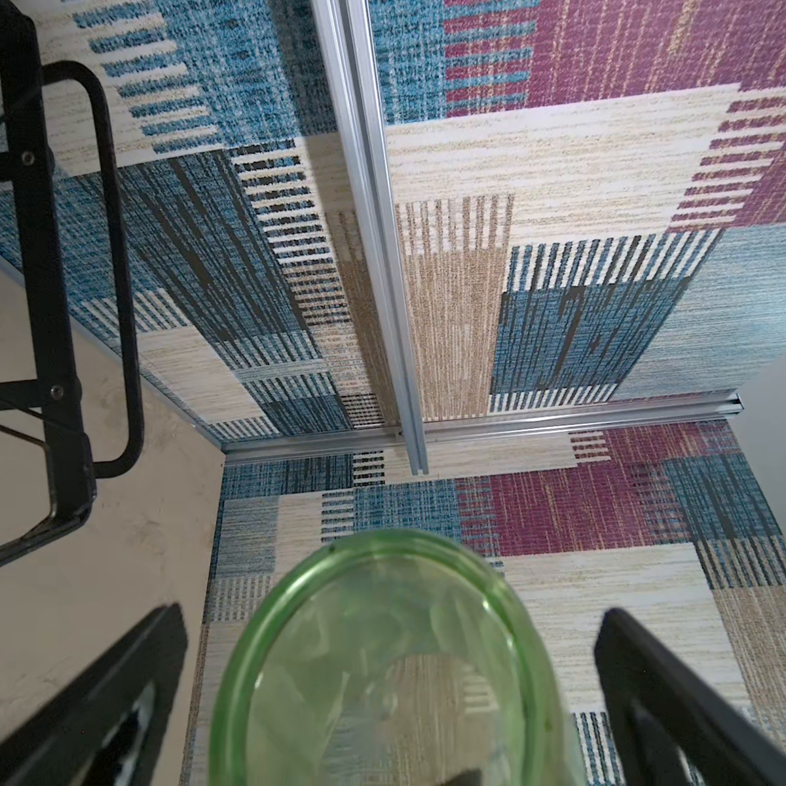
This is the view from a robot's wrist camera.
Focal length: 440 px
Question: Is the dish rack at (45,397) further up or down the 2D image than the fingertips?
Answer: up

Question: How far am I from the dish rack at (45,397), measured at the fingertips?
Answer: 7.4 in

